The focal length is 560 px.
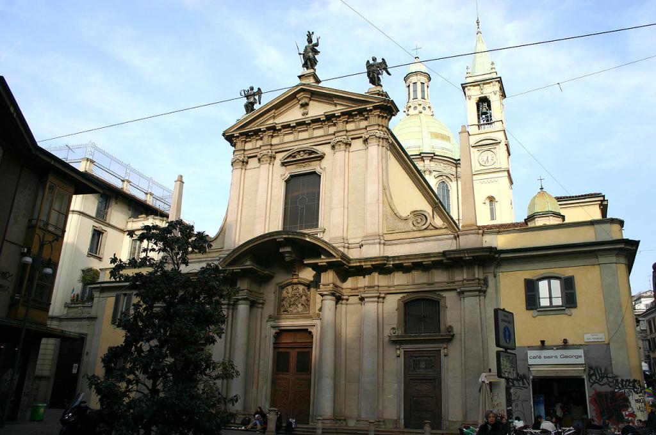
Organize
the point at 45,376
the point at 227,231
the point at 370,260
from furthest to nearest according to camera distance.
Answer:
the point at 45,376
the point at 227,231
the point at 370,260

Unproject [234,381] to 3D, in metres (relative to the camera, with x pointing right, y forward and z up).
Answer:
(-3.43, 20.62, -6.05)

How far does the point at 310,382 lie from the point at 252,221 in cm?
738

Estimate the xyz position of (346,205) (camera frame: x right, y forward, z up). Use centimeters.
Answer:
(76, 2248, 50)

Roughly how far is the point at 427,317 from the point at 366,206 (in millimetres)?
4976

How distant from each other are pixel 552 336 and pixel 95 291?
67.8 feet

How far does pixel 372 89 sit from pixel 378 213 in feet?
18.7

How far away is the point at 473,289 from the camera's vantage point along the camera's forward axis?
62.6 ft

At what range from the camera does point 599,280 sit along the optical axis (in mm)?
18016

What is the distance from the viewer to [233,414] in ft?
43.2

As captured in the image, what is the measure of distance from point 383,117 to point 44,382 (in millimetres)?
22107

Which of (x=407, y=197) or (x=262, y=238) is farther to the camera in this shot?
(x=407, y=197)

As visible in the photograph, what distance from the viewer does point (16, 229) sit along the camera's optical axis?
732 inches

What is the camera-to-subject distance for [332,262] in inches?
803

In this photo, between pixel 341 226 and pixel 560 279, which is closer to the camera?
pixel 560 279

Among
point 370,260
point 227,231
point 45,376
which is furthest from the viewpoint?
point 45,376

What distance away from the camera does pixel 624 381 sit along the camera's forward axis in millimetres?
16828

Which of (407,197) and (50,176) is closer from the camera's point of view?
(50,176)

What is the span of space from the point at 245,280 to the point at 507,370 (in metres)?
14.6

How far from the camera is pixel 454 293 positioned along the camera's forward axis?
1958 centimetres

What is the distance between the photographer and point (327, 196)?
75.7 ft

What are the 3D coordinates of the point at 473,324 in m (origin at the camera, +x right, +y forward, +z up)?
(4.88, 18.78, -3.57)

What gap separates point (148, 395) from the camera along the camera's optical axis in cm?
1212
